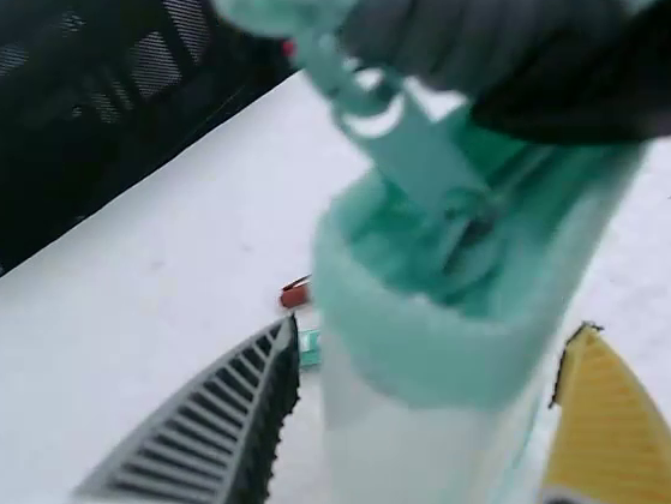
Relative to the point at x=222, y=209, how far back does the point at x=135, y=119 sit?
The extra depth of the point at x=135, y=119 over the point at x=222, y=209 is 111 mm.
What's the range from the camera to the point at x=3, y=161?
The z-distance from the camera to the point at x=3, y=161 is 532 mm.
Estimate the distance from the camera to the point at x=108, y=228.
In this image, the depth of the point at x=108, y=228 is roughly 498 mm.
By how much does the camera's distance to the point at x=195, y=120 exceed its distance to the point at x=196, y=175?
Depth-wise, the point at x=195, y=120 exceeds the point at x=196, y=175 by 96 mm.
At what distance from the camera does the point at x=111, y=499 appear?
The point at x=111, y=499 lies at roughly 80 mm from the camera.
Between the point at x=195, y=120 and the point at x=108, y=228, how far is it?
The point at x=108, y=228 and the point at x=195, y=120 are 175 mm apart.
